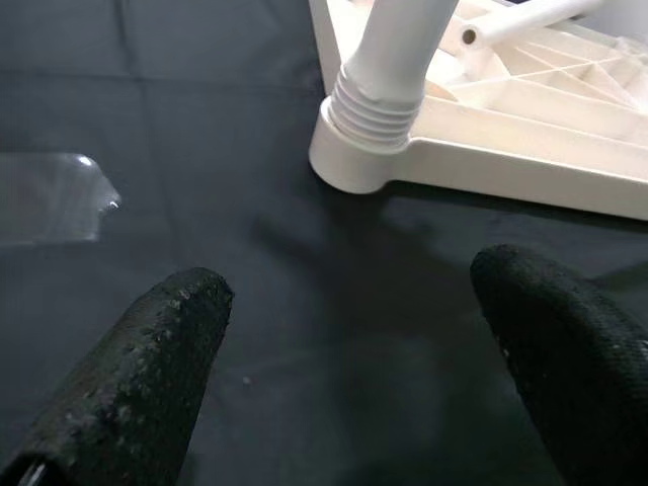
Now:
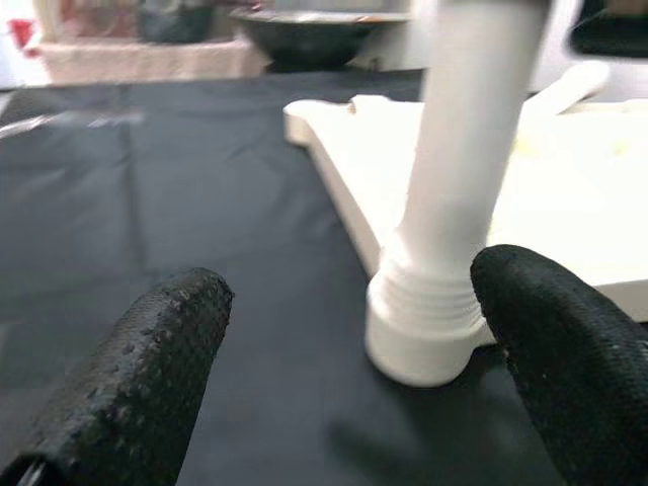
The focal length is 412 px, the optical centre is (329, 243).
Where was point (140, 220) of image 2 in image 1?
[130, 22]
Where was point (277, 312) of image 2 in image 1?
[272, 146]
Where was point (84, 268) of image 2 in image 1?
[74, 59]
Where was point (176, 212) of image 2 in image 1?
[169, 24]
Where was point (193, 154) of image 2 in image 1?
out of view
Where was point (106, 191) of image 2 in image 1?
out of view
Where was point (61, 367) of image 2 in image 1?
[65, 149]
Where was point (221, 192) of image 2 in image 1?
[216, 16]
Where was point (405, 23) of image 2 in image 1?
out of view
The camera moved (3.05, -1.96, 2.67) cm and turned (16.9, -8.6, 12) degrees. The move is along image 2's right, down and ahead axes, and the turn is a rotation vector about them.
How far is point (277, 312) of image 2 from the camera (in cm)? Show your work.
Match in image 1: (272, 146)
Lens distortion: small
With the camera's turn undone = (272, 146) rotated by (-16.9, 8.6, -12) degrees = (329, 276)
Shift in x = 329 - 277 = 52 px
Pixels from centre = 329 - 329 = 0 px
Depth = (focal length · move right - pixels from centre · move ahead) / shift = (412 · 3.05 - 0 · 2.67) / 52 = (1256.6 - 0) / 52 = 1256.6 / 52 = 24.2 cm
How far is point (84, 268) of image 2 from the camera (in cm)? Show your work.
Match in image 1: (74, 59)
Lens distortion: small
With the camera's turn undone = (74, 59) rotated by (-16.9, 8.6, -12) degrees = (149, 241)
Shift in x = 149 - 84 = 65 px
Pixels from centre = 149 - 329 = -180 px
Depth = (focal length · move right - pixels from centre · move ahead) / shift = (412 · 3.05 - (-180) · 2.67) / 65 = (1256.6 - (-480.6)) / 65 = 1737.2 / 65 = 26.7 cm
